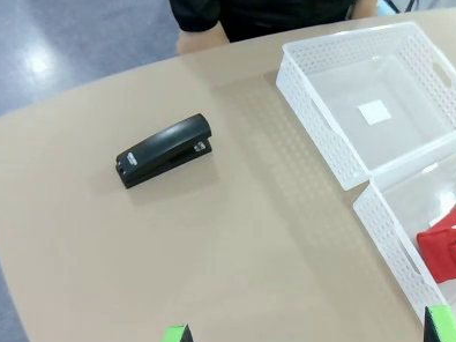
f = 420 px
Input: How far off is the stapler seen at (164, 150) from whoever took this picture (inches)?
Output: About 18.1 inches from the camera.
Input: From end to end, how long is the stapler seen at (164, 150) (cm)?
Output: Probably 11.9 centimeters.
